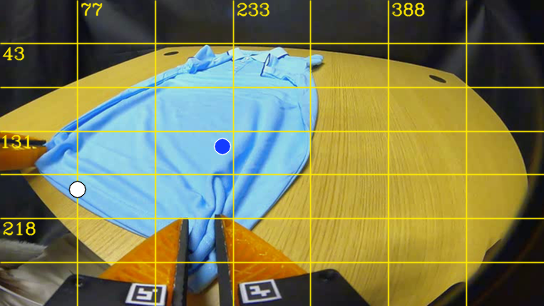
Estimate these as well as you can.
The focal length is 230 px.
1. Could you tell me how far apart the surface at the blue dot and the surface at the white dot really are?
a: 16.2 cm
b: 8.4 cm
a
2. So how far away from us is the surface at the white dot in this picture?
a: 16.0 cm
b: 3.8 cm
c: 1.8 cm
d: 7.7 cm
a
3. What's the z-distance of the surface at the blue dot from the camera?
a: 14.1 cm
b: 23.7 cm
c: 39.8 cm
b
